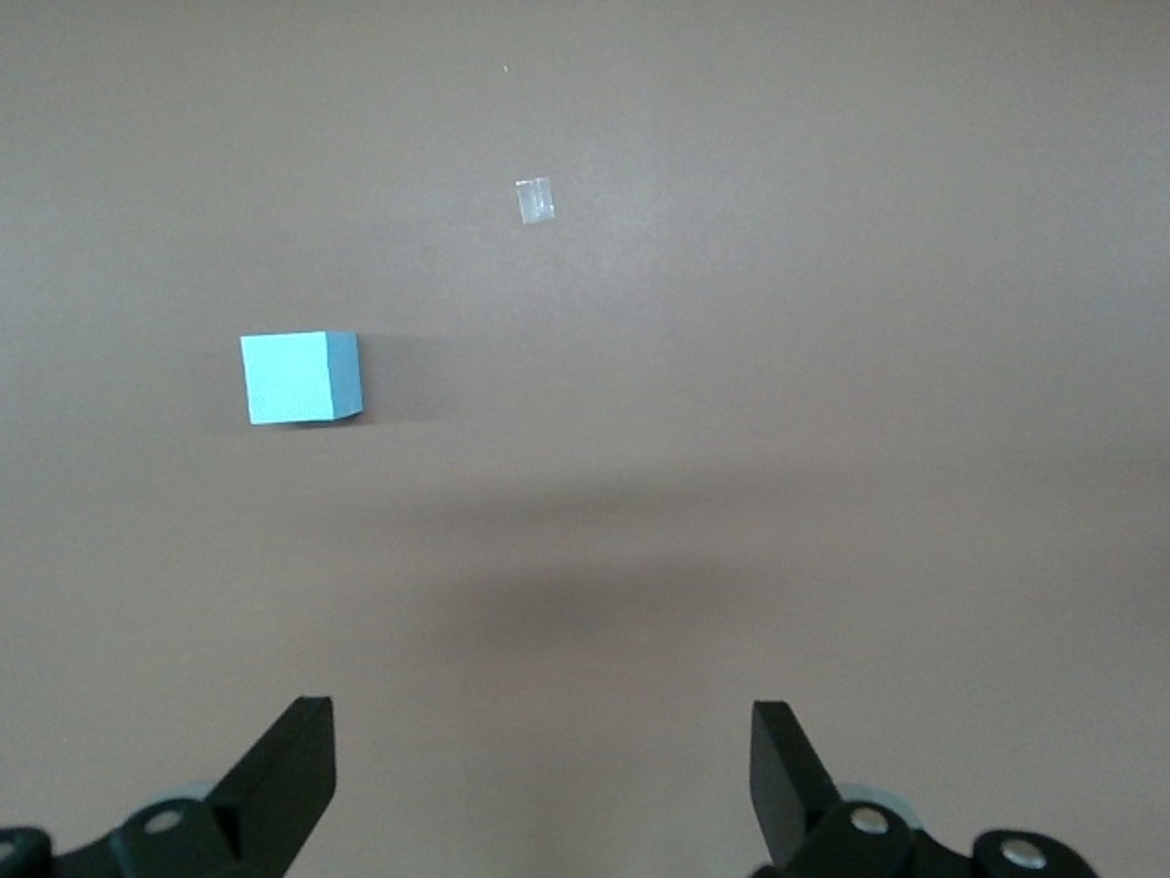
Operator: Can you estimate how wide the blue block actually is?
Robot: 7.8 centimeters
